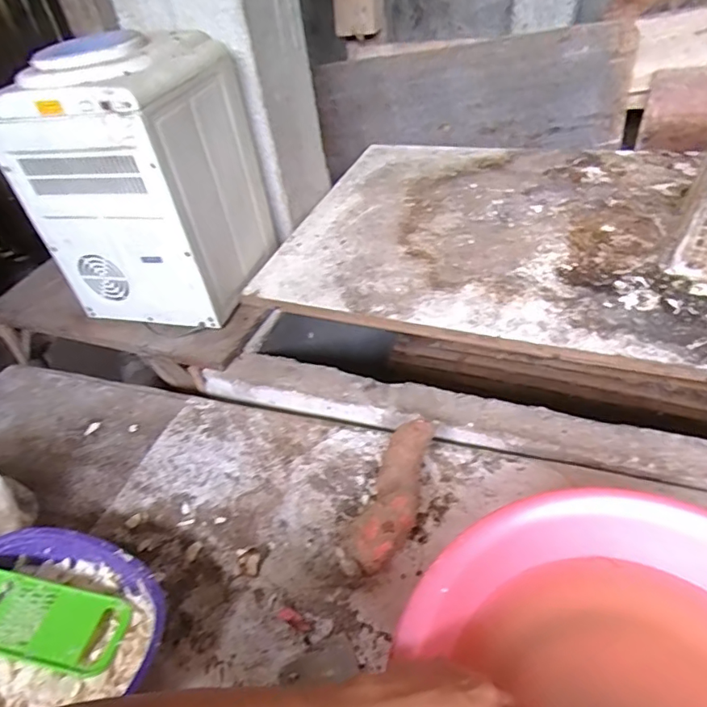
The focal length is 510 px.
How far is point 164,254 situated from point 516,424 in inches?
24.80

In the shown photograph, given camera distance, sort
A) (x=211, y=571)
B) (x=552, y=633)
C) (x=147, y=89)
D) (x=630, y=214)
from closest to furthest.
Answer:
(x=552, y=633)
(x=211, y=571)
(x=147, y=89)
(x=630, y=214)

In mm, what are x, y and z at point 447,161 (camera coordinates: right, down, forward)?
(245, -501, 1349)

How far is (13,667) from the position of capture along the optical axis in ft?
1.740

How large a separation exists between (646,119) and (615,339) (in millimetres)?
751

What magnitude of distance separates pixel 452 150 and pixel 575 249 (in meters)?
0.558

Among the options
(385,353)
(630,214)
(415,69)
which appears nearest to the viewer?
(630,214)

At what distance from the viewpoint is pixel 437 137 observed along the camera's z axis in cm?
143.3

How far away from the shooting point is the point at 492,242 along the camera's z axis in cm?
104.8

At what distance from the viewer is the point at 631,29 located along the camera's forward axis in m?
1.133

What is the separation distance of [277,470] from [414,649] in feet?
1.144

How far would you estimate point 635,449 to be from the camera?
0.676 meters

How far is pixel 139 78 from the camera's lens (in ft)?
2.481

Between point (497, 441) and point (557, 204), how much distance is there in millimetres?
649

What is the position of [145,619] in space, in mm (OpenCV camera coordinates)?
(-232, 296, 557)

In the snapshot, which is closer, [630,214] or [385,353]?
[630,214]

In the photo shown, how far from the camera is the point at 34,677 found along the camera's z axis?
522mm

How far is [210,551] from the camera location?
65.0 centimetres

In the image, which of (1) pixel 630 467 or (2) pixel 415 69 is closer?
(1) pixel 630 467

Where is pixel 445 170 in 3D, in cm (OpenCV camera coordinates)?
(23.5, -46.4, 131.6)

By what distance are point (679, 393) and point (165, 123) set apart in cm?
143.3

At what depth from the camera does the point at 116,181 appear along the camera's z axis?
79.1 centimetres

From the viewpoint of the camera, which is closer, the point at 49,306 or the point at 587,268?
the point at 587,268
